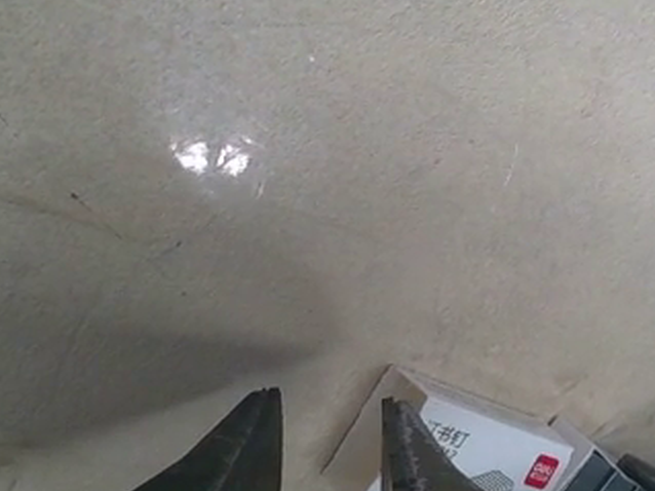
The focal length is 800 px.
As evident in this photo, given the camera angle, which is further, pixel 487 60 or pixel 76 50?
pixel 487 60

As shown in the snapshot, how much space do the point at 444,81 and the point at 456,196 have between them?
2.5cm

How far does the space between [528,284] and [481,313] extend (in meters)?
0.014

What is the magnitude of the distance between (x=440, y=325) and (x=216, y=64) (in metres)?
0.078

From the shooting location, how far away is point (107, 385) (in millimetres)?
146

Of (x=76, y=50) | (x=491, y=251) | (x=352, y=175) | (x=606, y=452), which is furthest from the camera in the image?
(x=606, y=452)

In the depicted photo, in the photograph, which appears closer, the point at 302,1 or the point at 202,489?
the point at 202,489

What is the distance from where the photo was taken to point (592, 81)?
0.168 meters

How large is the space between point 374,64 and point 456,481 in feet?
0.255

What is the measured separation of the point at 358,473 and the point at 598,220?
3.21 inches

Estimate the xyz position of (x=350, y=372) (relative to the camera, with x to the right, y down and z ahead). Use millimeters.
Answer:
(5, 27, 170)

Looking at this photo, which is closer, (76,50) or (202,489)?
(202,489)

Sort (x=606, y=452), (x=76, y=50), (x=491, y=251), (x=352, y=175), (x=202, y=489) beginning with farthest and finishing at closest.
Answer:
(x=606, y=452)
(x=491, y=251)
(x=352, y=175)
(x=76, y=50)
(x=202, y=489)

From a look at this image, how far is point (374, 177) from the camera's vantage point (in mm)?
153

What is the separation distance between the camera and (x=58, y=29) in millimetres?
119

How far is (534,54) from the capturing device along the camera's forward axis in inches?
6.23

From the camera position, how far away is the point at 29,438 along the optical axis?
0.471 feet

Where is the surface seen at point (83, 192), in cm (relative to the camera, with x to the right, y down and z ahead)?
(-3.9, -0.8, 13.0)

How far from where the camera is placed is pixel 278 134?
14.1 cm

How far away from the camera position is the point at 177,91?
0.428 ft

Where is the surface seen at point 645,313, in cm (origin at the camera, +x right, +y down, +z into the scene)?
(8.5, 1.8, 20.8)

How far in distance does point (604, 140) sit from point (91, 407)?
0.396ft

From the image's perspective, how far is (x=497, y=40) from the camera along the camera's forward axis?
0.502ft
